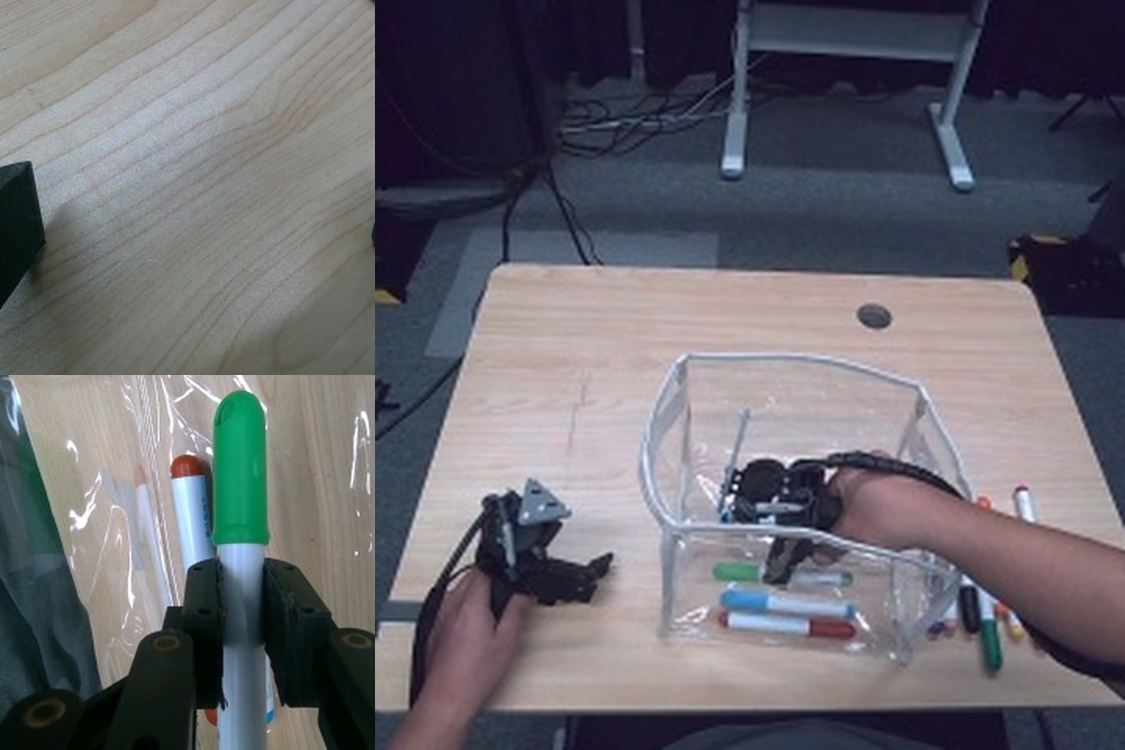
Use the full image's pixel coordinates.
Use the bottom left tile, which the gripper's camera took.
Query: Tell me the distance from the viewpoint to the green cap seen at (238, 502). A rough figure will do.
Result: 9 cm.
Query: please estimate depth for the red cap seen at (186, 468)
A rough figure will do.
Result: 15 cm.
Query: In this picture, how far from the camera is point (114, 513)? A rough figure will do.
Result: 18 cm.
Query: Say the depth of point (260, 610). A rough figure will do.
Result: 9 cm.
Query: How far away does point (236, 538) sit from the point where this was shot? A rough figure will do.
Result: 9 cm.
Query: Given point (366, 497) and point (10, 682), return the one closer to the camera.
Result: Point (366, 497).
